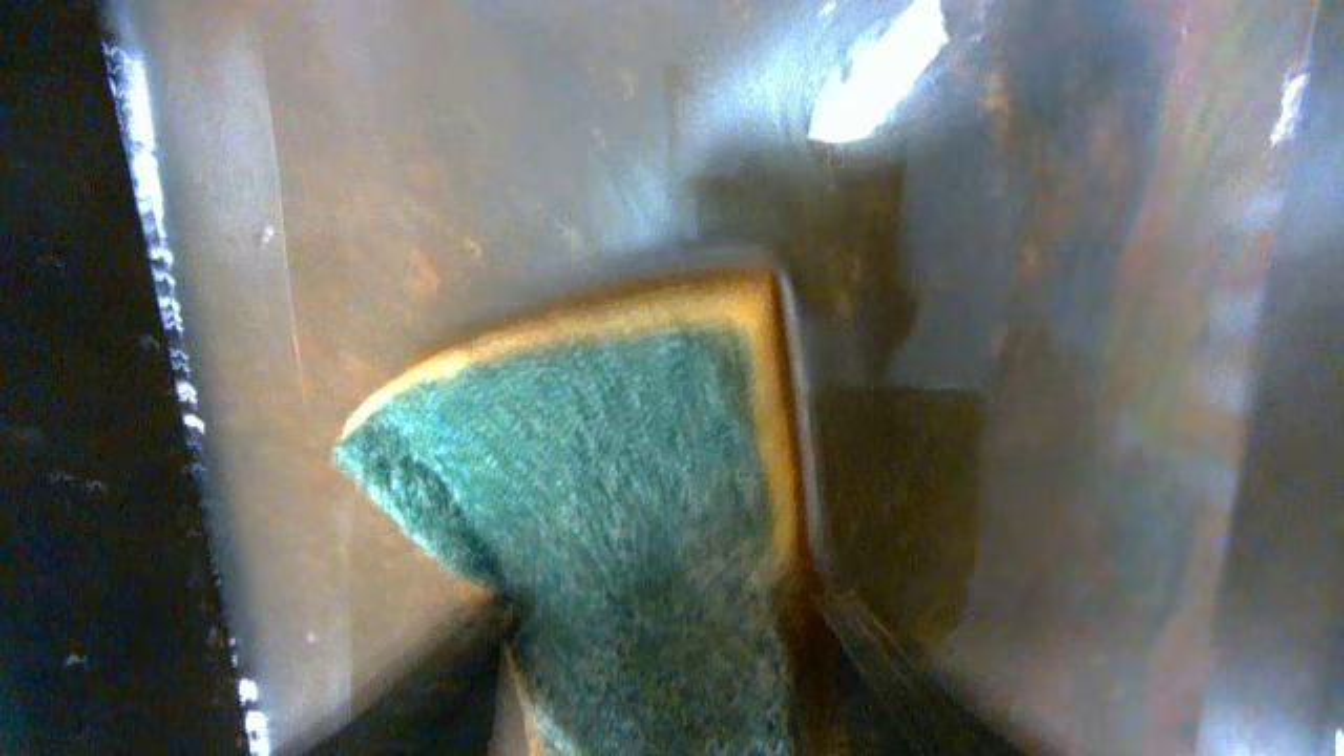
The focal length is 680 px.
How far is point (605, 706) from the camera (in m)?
0.088
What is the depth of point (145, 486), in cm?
11.0
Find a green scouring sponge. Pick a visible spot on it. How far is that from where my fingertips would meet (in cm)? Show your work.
Where the fingertips would meet: at (664, 625), depth ≈ 9.5 cm
Green scouring sponge: at (572, 454), depth ≈ 8.3 cm
Ahead = object depth - fingertip depth = 8.3 - 9.5 = -1.2 cm
Right of the fingertips ≈ -1.1 cm
Down from the fingertips ≈ -2.5 cm
Total distance = √(ahead² + right² + down²) = √((-1.2)² + (-1.1)² + (-2.5)²) = 3.0 cm
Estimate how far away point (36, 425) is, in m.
0.097
